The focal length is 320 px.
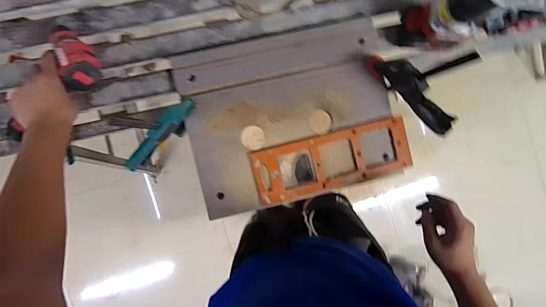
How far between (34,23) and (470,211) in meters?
1.996

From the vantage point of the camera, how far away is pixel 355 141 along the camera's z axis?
64.3cm

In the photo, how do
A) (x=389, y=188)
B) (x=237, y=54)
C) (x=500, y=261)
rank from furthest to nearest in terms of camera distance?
(x=500, y=261), (x=389, y=188), (x=237, y=54)

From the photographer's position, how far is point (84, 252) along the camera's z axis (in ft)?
4.573

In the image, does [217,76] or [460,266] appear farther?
[217,76]

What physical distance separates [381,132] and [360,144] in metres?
0.051

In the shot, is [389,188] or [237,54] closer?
[237,54]

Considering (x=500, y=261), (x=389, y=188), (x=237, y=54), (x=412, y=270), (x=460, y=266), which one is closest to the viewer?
(x=460, y=266)

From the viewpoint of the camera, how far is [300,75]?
628mm

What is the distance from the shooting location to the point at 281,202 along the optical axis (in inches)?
24.96

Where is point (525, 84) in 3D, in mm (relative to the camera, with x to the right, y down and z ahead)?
(1181, -325, 1465)

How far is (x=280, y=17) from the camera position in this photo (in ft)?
2.113

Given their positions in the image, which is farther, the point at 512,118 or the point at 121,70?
the point at 512,118

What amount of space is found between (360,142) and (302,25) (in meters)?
0.263

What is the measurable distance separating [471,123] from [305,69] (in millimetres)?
1352

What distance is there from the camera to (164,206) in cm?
149.0

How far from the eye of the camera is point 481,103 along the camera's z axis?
1554mm

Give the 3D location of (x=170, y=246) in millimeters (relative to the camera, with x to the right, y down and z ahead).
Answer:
(-484, 439, 1504)

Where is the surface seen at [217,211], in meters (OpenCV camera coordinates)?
(-0.110, 0.116, 0.635)

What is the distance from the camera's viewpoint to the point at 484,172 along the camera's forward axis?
1.628 metres

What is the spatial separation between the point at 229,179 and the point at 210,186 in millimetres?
39

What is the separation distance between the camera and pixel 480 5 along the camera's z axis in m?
0.465

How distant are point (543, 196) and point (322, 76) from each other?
5.093 ft
